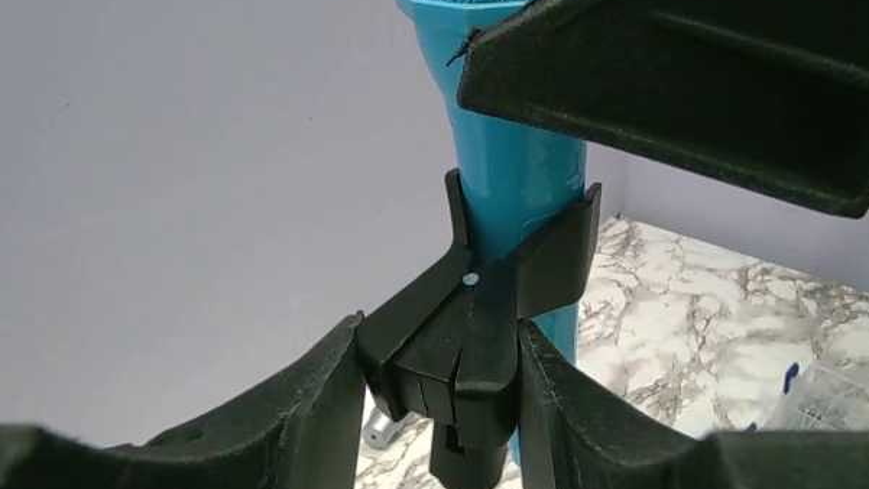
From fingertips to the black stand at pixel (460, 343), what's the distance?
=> The fingertips are 2.1 centimeters from the black stand at pixel (460, 343).
